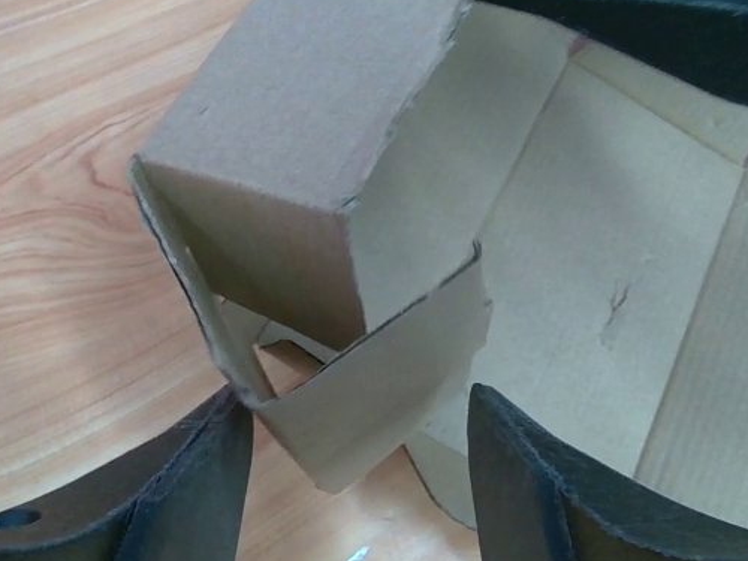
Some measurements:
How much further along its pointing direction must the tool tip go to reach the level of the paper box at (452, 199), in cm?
The forward offset of the paper box at (452, 199) from the gripper's fingertips along the gripper's pointing direction is 11.0 cm.
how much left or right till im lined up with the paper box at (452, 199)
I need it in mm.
For the fingers to line up with the paper box at (452, 199), the hand should shift 34 mm to the right.
